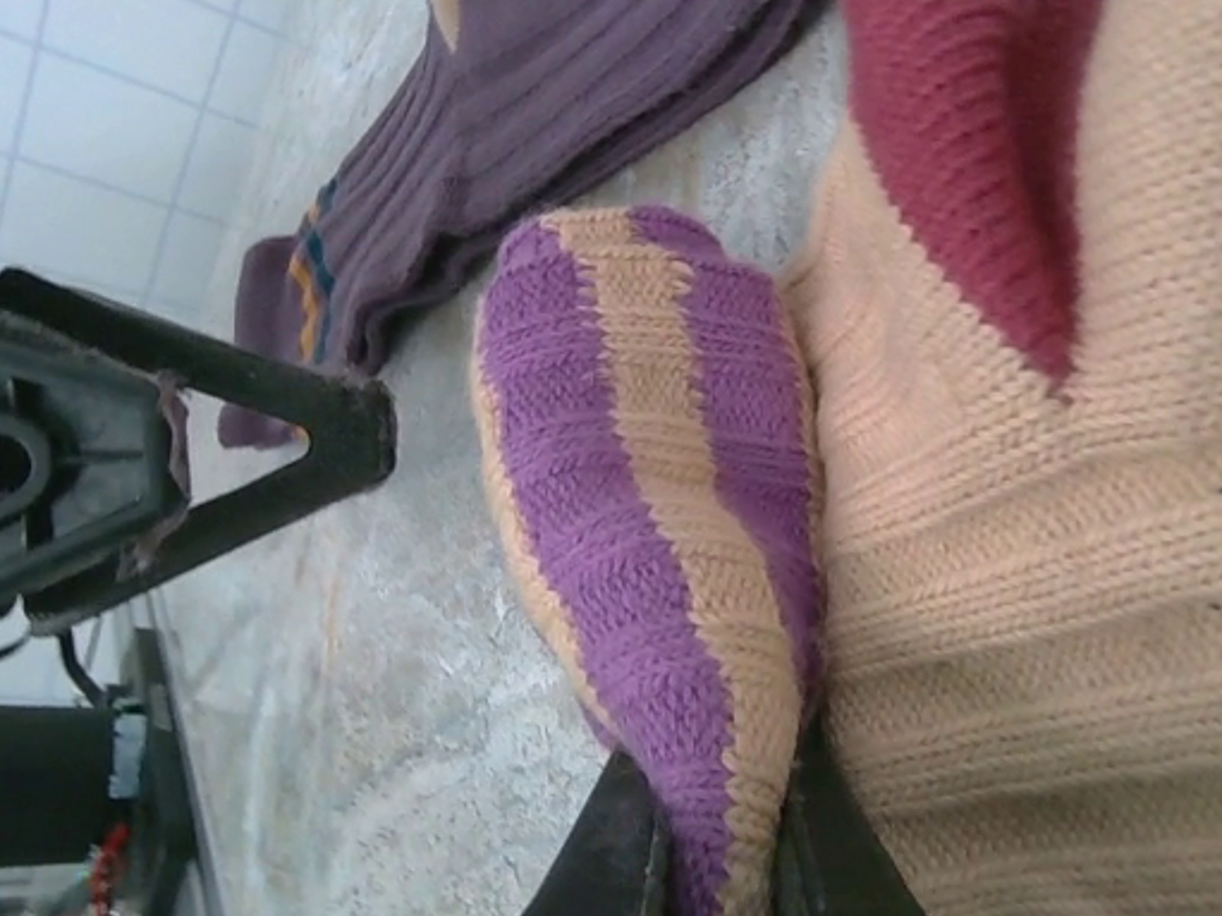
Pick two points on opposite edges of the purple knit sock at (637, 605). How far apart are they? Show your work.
True size ≈ 2.8 cm
Edges: (532, 616), (820, 588)
Size in pixels = √((820 - 532)² + (616 - 588)²) = 289 px
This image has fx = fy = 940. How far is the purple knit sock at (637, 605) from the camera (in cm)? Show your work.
Distance = focal length × true size / size in pixels = 940 × 2.8 / 289 = 9.1 cm
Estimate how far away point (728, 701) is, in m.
0.077
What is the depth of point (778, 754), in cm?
7.7
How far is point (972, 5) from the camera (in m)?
0.078
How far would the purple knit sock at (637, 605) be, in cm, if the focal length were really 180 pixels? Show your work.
Distance = focal length × true size / size in pixels = 180 × 2.8 / 289 = 1.7 cm
